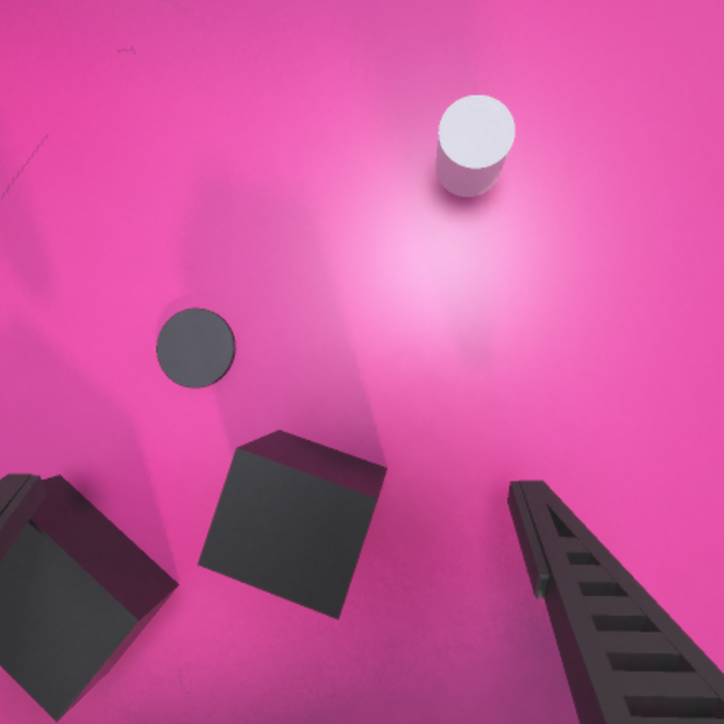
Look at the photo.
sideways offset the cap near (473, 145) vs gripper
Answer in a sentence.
It's 0.037 m to the right.

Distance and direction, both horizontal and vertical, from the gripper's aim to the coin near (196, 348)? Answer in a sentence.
0.021 m to the left and 0.013 m up should do it.

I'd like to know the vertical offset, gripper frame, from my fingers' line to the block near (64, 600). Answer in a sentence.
Jog 0.020 m down.

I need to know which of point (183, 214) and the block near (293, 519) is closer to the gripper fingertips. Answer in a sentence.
The block near (293, 519) is the closer one.

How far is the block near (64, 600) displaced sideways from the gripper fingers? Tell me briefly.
Roughly 0.040 m to the left.

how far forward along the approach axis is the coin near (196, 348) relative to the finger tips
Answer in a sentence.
It's 0.030 m.

